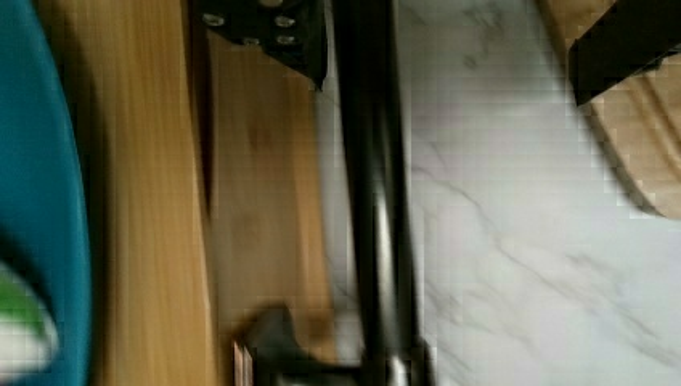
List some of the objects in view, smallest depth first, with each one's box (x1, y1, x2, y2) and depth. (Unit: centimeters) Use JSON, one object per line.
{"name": "green and white object", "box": [0, 264, 58, 384], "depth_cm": 12.2}
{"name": "blue bowl", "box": [0, 0, 92, 386], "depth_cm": 13.2}
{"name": "wooden cutting board", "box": [35, 0, 332, 386], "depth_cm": 13.8}
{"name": "wooden cutting board", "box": [536, 0, 681, 219], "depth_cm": 21.4}

